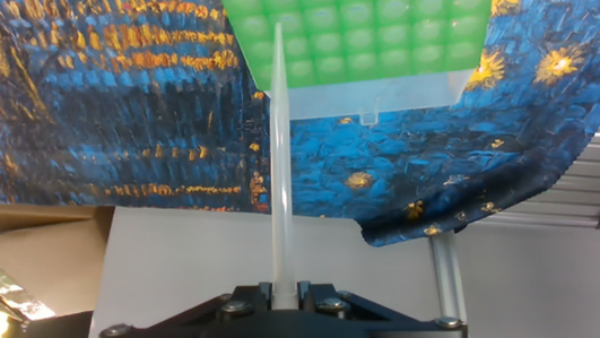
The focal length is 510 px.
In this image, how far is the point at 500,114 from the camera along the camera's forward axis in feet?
1.801

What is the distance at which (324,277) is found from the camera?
77.5 centimetres

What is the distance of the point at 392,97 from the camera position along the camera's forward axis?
1.219ft

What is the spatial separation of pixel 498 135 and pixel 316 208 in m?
0.292

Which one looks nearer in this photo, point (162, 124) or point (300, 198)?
point (162, 124)

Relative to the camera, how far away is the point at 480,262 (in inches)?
30.95

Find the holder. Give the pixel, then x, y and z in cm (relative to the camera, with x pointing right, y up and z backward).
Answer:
(364,10), at (3.0, 7.3, -23.6)

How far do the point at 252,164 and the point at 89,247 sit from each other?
29.13 inches

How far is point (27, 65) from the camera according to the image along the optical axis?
48.0 centimetres

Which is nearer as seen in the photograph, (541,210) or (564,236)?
(541,210)

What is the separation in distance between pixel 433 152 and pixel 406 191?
0.109 metres

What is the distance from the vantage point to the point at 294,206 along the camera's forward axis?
0.765 m

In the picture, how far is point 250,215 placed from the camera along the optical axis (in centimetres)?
83.1

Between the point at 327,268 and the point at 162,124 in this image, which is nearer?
the point at 162,124

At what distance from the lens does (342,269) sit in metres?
0.777

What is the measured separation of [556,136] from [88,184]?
1.956 feet

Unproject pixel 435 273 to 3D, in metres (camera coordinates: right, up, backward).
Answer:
(0.193, -0.148, -0.738)

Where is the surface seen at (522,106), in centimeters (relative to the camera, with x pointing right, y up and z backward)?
(23.2, 6.5, -53.6)
